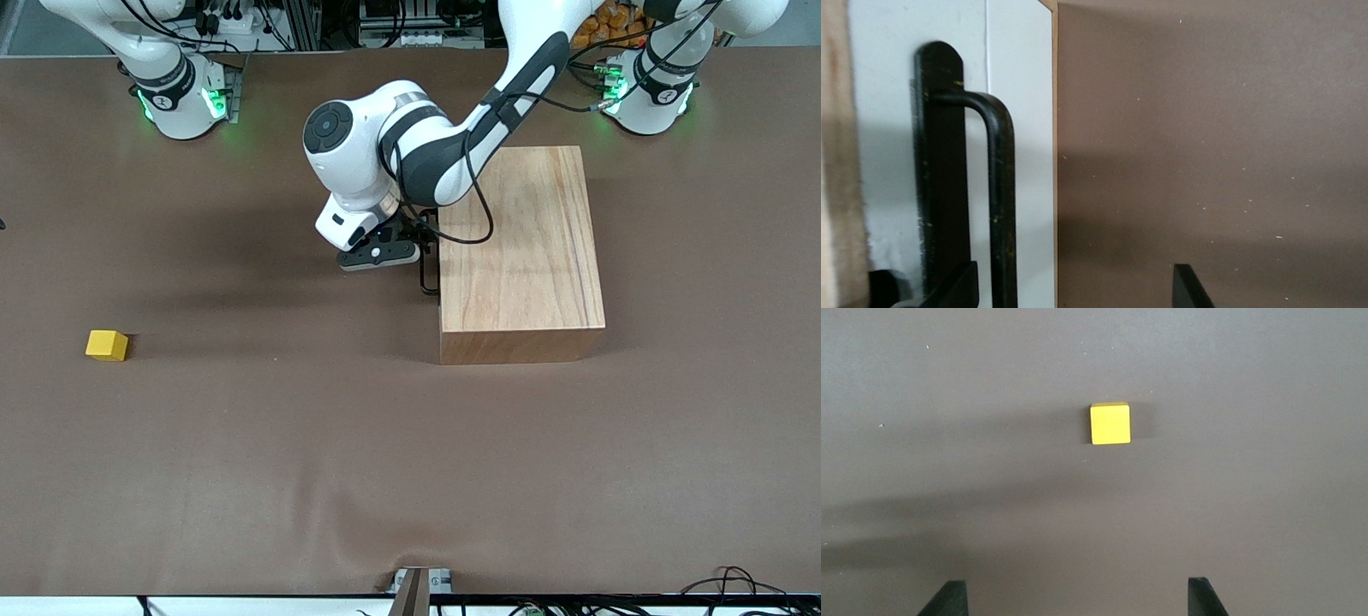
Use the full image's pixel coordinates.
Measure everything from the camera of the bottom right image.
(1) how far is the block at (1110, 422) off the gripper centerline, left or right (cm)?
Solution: right: 2.5
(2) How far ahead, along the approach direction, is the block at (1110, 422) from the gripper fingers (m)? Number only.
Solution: 0.351
